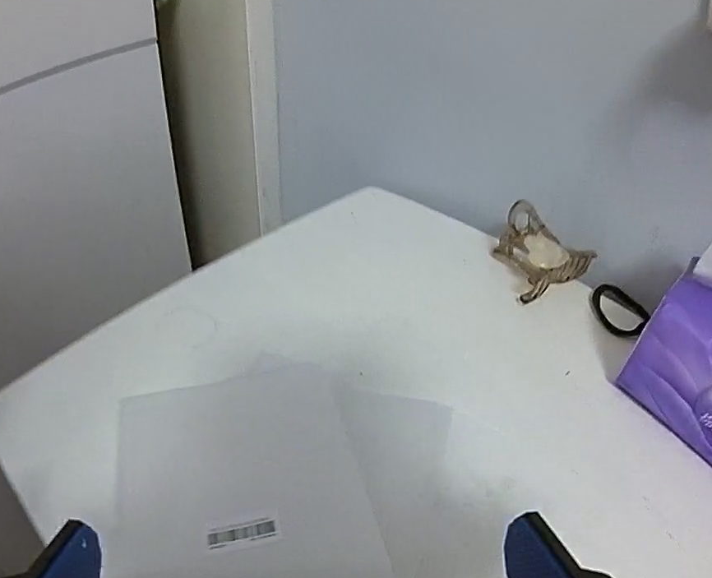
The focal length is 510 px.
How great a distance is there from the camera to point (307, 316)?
1.083 feet

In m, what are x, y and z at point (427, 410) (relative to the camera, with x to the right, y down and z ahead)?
(0.040, 0.065, 0.267)

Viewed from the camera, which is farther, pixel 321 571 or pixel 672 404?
pixel 672 404

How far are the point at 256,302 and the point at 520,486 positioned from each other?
0.674 feet

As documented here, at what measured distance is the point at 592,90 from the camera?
0.770 ft

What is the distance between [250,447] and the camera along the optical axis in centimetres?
24.9

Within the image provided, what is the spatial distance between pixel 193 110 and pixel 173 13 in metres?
0.09

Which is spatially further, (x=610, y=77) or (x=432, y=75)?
(x=432, y=75)

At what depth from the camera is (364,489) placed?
23.1 cm

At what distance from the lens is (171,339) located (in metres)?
0.31

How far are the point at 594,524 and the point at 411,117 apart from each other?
25.7 centimetres

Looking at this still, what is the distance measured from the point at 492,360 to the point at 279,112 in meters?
0.24

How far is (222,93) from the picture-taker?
39.0cm

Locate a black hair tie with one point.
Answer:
(617, 308)

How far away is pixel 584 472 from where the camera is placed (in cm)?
23.2

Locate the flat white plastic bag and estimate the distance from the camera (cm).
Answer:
(256, 493), 22.8 cm

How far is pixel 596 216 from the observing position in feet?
0.88

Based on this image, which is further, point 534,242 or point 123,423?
point 534,242

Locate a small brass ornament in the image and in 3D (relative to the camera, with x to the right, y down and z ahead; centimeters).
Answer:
(539,251), at (11.5, -2.7, 30.3)

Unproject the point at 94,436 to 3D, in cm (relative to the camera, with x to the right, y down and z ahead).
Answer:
(-14.7, 7.9, 24.8)
